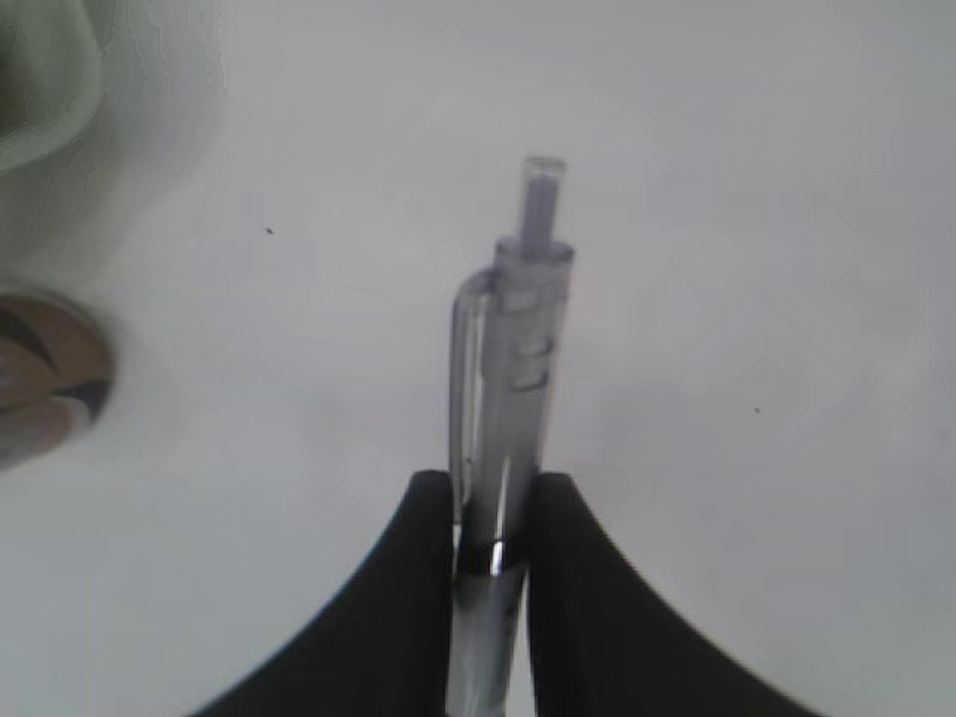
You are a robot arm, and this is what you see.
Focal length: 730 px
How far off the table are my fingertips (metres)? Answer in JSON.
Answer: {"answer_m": 0.150}
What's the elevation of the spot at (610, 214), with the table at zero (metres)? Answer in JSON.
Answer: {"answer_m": 0.000}
